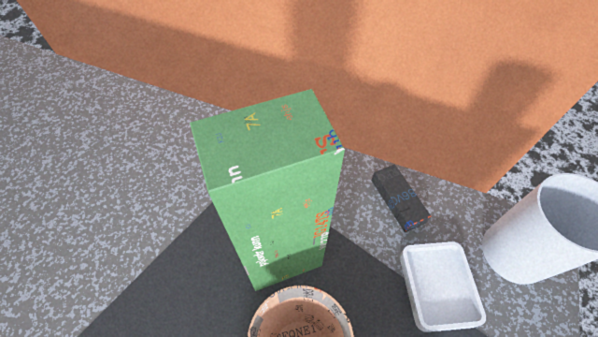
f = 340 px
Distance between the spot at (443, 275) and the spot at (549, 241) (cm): 11.9 centimetres
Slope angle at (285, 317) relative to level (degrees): 81 degrees
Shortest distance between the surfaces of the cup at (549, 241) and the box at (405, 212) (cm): 6.9 centimetres
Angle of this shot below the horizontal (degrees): 58 degrees
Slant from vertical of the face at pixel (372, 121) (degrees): 0 degrees
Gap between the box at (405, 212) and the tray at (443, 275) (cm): 2.2 centimetres
